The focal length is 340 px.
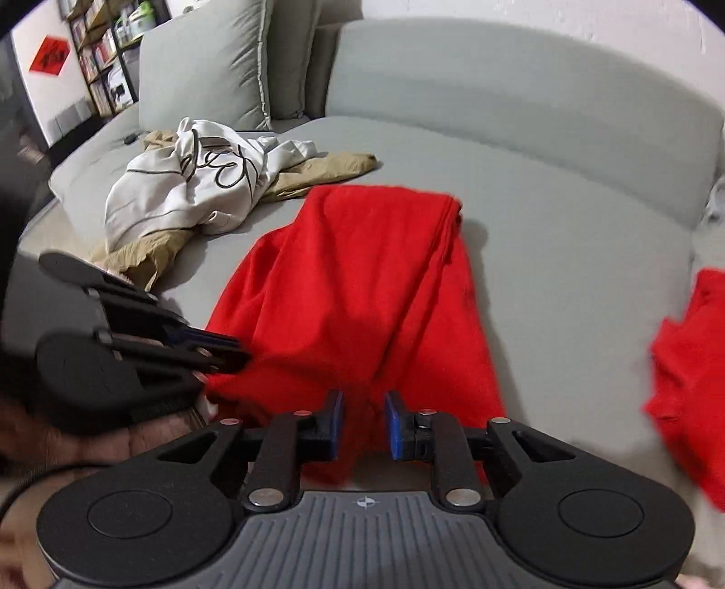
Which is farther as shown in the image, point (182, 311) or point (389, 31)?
point (389, 31)

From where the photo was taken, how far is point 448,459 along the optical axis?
0.228ft

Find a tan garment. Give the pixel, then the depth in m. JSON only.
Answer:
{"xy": [326, 170], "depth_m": 0.446}

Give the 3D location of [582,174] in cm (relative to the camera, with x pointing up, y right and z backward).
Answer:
(24.2, 36.7, -45.3)

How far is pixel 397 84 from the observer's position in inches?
23.89

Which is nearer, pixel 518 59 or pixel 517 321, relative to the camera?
pixel 517 321

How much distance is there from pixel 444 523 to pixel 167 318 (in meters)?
0.186

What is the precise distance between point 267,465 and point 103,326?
12.1cm

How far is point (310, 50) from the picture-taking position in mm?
648

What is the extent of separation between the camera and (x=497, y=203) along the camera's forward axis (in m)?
0.389

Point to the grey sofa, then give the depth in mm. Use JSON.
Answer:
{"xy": [543, 190], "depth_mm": 411}

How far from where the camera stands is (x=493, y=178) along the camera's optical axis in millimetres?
437

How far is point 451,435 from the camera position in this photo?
0.082 m

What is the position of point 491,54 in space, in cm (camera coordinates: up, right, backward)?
(49.4, 23.2, -46.1)

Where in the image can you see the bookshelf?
[104,59]

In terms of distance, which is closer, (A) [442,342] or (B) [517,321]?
(A) [442,342]

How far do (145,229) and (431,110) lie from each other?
0.573 m

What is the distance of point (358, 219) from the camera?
29.9 centimetres

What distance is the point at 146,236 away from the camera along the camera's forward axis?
29.9 cm

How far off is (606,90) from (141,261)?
720 millimetres
